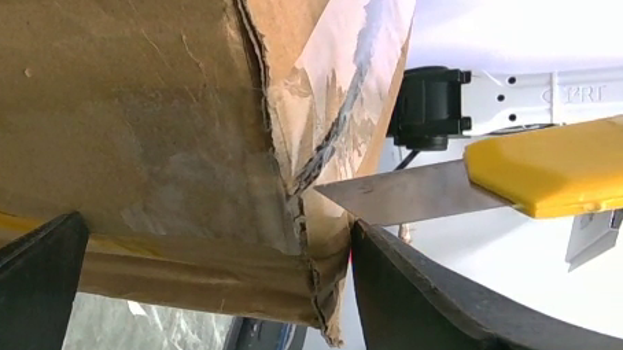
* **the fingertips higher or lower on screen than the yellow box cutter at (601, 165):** lower
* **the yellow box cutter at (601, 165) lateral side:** right
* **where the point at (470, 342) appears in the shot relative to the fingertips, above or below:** below
